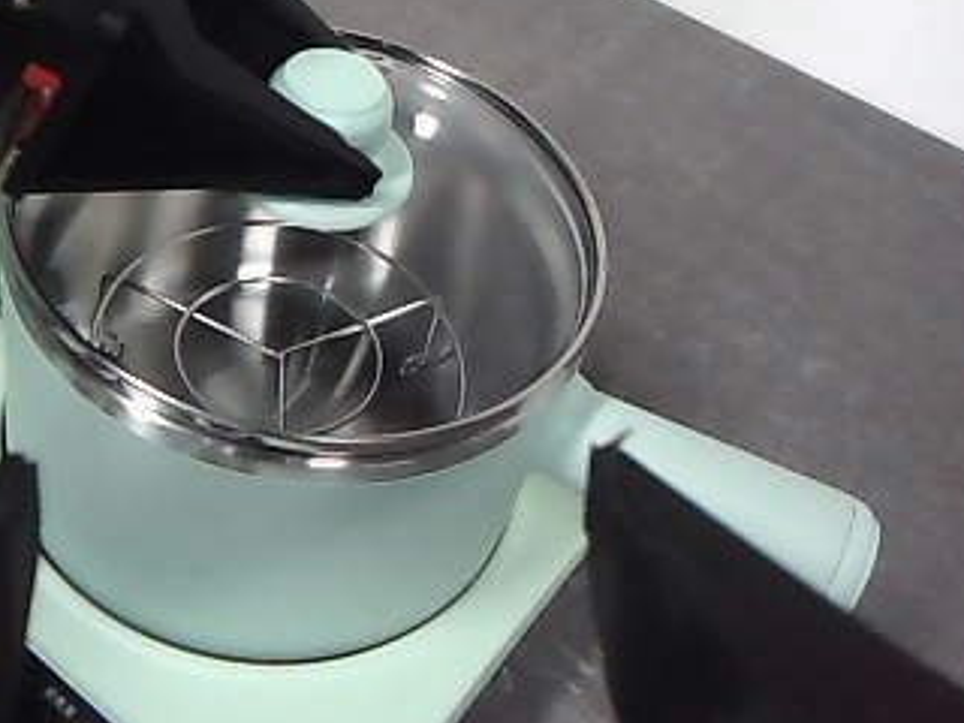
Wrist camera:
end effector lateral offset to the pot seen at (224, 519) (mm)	left 21
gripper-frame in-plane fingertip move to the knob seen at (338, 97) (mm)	right 6, down 29
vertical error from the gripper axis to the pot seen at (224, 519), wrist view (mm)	down 117
